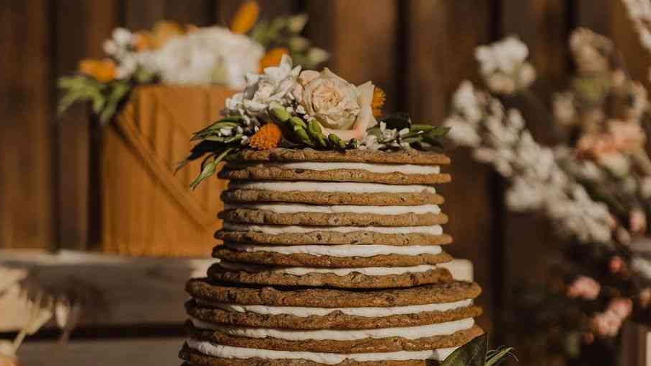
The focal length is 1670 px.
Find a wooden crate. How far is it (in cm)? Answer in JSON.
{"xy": [153, 175], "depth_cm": 148.5}
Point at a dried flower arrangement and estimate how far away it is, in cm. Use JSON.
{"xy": [187, 58], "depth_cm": 148.1}
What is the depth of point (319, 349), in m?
1.068
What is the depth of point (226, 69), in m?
1.481
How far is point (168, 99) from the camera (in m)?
1.466
